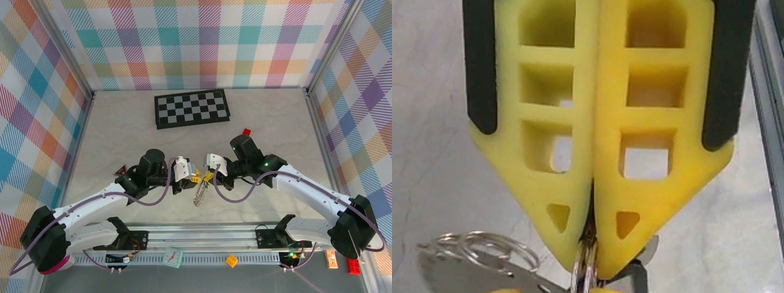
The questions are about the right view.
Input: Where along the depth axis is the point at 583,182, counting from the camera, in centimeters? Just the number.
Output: 9.1
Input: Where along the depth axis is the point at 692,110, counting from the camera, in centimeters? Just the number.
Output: 8.5
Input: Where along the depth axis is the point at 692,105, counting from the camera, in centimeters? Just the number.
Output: 8.5
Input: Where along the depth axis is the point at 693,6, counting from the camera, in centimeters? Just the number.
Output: 8.0
